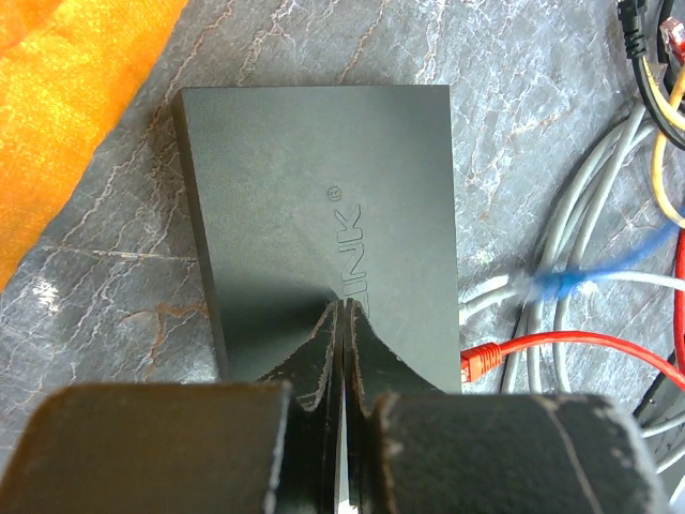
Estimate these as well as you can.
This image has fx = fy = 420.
[request] How far is point (x=526, y=334) beyond the loose red plug seen at (x=483, y=360) as seen from the camera?
[reply] ~0.032 metres
[request] At what distance from the camera does the switch seen at (x=310, y=194) appear?
[reply] ~0.142 metres
[request] How far away does point (x=325, y=217) sit from the point where this was shot?
[reply] ~0.146 metres
[request] From this vantage point, how far off is point (x=29, y=349)?
[reply] ~0.132 metres
